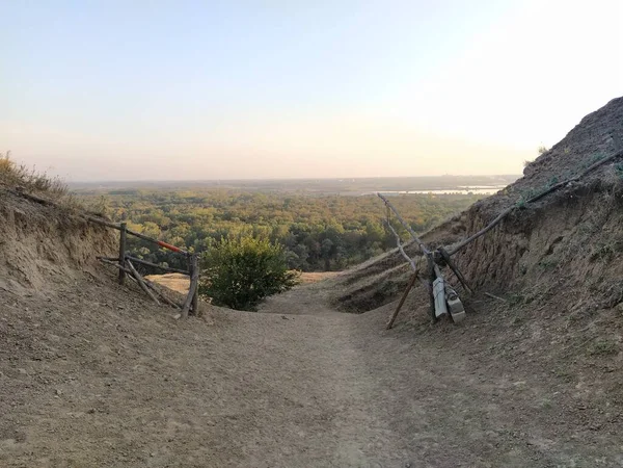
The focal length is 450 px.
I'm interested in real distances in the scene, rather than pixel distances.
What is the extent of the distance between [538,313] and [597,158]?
4608mm

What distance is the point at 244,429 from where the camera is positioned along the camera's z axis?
495cm

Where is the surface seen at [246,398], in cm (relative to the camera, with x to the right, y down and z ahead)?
(-85, 216, 586)

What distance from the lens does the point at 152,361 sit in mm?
6457

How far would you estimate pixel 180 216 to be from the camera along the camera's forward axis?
56.6 meters

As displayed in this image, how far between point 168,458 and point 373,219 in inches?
2339

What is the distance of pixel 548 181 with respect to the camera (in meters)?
10.6

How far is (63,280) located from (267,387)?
425cm

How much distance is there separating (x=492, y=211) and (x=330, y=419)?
7741 millimetres

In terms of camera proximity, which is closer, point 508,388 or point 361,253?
point 508,388

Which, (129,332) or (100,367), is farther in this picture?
(129,332)

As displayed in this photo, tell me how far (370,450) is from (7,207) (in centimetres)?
701

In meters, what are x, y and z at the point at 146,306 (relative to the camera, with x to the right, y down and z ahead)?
(-3.30, 1.45, 8.95)

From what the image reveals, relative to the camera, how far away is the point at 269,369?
24.3ft

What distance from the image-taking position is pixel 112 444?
4059 mm

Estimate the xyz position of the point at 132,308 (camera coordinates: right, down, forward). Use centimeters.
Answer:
(-340, 141, 847)

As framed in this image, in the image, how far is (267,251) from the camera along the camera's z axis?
16.9 meters

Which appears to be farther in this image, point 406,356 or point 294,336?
point 294,336

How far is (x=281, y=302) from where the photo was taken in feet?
61.4

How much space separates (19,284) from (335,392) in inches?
201

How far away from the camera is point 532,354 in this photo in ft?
19.9

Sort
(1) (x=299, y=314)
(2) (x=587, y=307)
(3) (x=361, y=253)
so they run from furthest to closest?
(3) (x=361, y=253)
(1) (x=299, y=314)
(2) (x=587, y=307)

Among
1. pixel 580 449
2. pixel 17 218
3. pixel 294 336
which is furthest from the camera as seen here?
pixel 294 336
